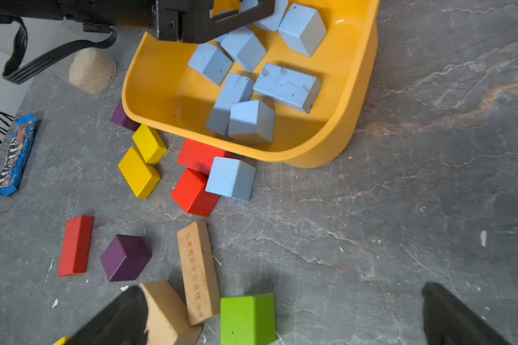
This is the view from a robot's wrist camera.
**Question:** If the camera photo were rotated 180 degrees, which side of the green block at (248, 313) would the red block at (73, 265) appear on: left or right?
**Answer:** right

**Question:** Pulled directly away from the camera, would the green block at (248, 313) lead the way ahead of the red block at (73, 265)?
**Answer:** no

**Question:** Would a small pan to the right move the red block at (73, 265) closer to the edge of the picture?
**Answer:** yes

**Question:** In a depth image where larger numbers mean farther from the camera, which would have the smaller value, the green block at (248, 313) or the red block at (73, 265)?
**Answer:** the green block

